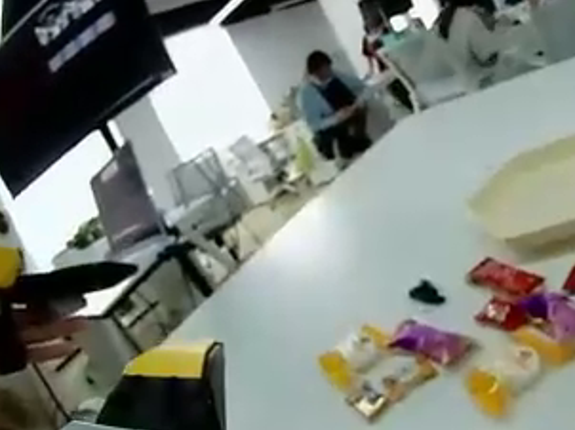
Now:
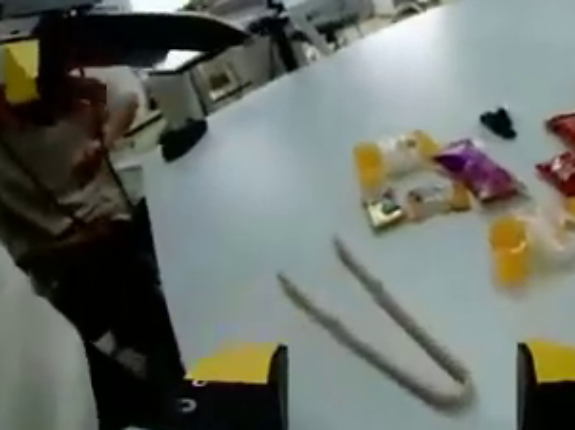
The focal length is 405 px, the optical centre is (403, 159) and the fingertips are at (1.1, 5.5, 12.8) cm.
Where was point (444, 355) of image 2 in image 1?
out of view
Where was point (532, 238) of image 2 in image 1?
[501, 376]
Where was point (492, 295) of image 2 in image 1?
[489, 428]
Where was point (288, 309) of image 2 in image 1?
out of view
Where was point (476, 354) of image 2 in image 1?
out of view
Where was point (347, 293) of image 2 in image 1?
out of view
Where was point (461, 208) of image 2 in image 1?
[431, 375]
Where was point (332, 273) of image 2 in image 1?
out of view
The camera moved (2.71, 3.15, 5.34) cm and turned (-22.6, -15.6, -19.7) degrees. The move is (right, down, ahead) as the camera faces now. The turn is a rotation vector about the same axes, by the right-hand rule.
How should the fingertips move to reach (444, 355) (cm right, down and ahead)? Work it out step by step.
Same point in image 1: out of view, so can't triangulate
Estimated depth ≈ 18.2 cm
Right of the camera ≈ 2.0 cm
Down from the camera ≈ 9.6 cm
From the fingertips = (right, down, depth) − fingertips = (2.0, 9.6, 18.2) − (1.1, 5.5, 12.8) = (0.9, 4.1, 5.4) cm
Would the fingertips close on that exact spot? no
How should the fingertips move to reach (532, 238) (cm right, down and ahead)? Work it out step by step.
Same point in image 1: (501, 376)
Lens distortion: too large to triangulate
Estimated depth ≈ 20.7 cm
Right of the camera ≈ 6.9 cm
Down from the camera ≈ 4.2 cm
From the fingertips = (right, down, depth) − fingertips = (6.9, 4.2, 20.7) − (1.1, 5.5, 12.8) = (5.8, -1.3, 7.9) cm
Would the fingertips close on that exact spot? no
